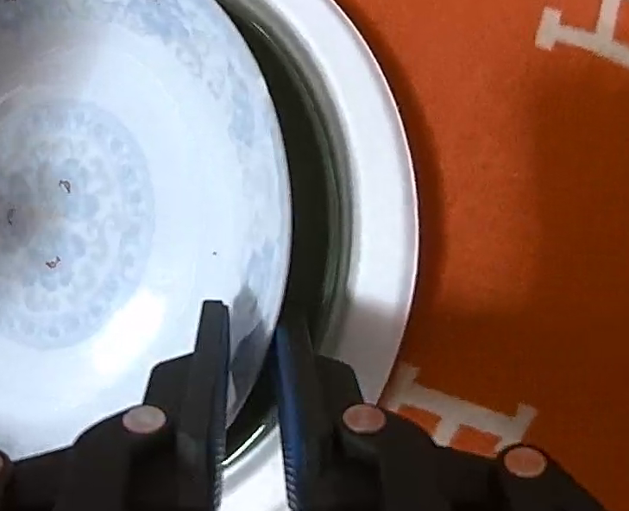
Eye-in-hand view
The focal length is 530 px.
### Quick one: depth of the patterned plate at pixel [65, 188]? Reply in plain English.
From the viewpoint of this photo, the patterned plate at pixel [65, 188] is 15 cm away.

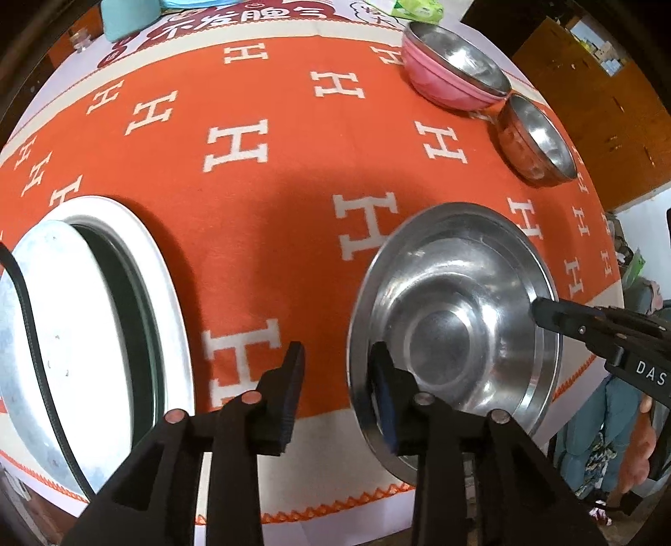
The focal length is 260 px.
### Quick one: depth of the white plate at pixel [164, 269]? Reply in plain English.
From the viewpoint of this photo, the white plate at pixel [164, 269] is 11 cm away.

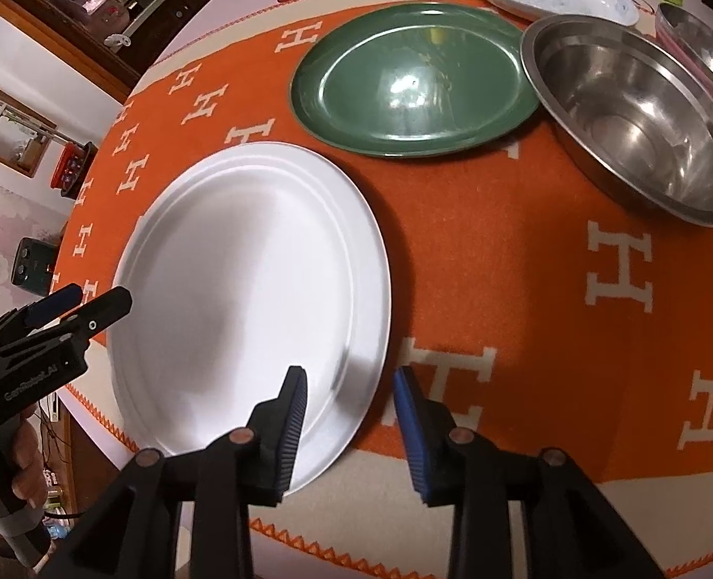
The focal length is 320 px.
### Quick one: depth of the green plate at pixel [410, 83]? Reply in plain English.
From the viewpoint of this photo, the green plate at pixel [410, 83] is 18 cm away.

